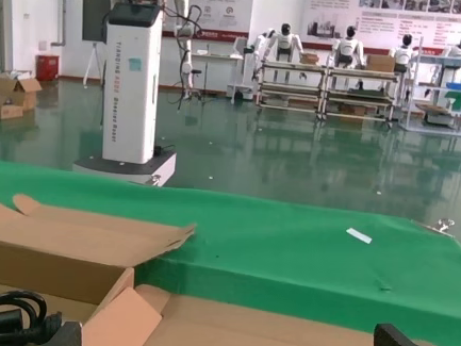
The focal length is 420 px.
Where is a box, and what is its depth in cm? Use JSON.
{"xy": [377, 62], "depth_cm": 576.9}
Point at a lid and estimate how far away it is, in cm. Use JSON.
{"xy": [121, 243], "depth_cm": 55.9}
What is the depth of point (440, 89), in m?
5.562
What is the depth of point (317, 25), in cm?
624.7
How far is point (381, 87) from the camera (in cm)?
577.7
